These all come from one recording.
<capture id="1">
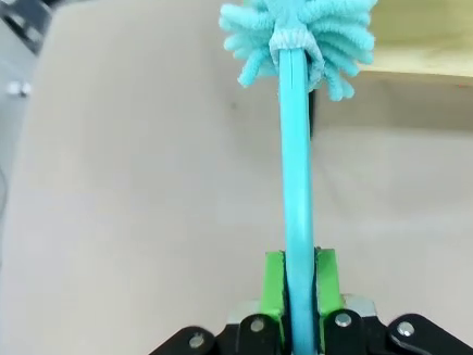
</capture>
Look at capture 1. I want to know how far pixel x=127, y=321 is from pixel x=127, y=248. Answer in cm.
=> 8.5 cm
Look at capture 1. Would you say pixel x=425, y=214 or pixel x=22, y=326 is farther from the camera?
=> pixel x=22, y=326
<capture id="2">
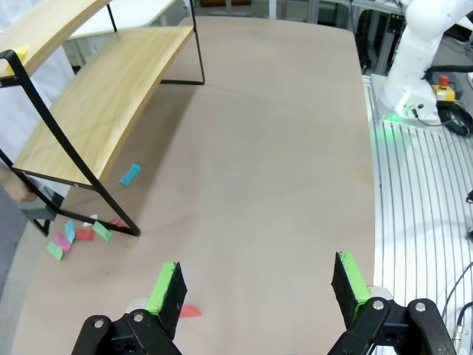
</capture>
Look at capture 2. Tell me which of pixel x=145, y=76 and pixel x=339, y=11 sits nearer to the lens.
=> pixel x=145, y=76
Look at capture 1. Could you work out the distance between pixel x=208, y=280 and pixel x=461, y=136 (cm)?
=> 30.7 cm
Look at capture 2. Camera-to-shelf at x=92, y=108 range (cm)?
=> 39.9 cm
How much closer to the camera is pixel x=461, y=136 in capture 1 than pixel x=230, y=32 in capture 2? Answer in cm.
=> 44.7 cm
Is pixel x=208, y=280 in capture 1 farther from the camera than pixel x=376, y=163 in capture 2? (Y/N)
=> N
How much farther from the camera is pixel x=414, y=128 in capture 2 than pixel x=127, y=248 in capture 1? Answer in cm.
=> 29.5 cm
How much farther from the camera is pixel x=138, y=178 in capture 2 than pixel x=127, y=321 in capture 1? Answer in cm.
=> 9.9 cm
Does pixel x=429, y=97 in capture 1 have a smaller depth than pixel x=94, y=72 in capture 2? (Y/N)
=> Y
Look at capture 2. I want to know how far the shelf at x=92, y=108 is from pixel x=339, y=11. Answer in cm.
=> 239.4 cm
